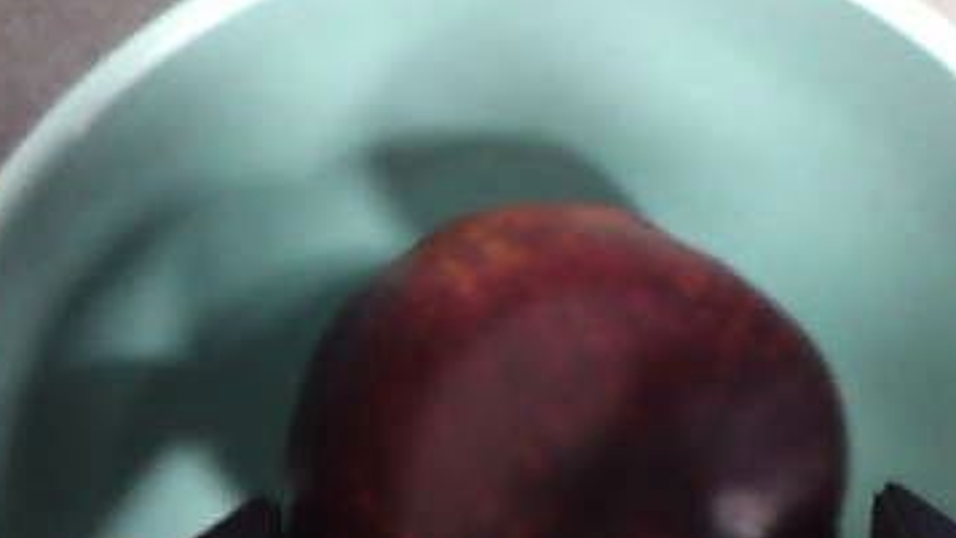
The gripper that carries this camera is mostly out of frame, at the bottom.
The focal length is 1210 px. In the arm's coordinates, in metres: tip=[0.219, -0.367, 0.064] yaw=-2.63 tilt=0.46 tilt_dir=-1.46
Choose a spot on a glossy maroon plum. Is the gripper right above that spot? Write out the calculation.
Glossy maroon plum: at (569, 501)
Going straight down, the gripper lands at: (592, 526)
Error right in the image ~ -0.007 m
Error up in the image ~ 0.006 m
Image right, in the arm's axes = (cos(yaw), sin(yaw)) = (cos(-2.63), sin(-2.63)) = (-0.872, -0.490)
Image up, in the arm's axes = (-sin(yaw), cos(yaw)) = (0.490, -0.872)
Move = error right * image right + error up * image up = -0.007 * (-0.872, -0.490) + 0.006 * (0.490, -0.872) = (0.009, -0.002) m
New position = tip + move = (0.219, -0.367) + (0.009, -0.002) = (0.228, -0.369) m
Distance to move = sqrt(0.009**2 + (-0.002)**2) = 0.009 m
Lined up (within 0.02 m)? 0.009 < 0.02, so yes
